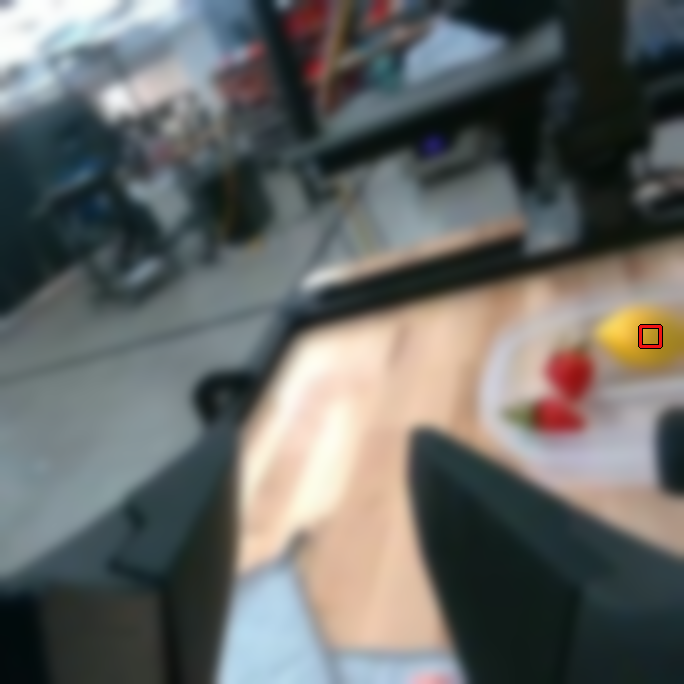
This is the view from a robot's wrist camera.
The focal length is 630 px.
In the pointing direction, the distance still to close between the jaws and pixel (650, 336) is 12.4 inches.
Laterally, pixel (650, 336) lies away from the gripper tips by 10.1 inches to the right.
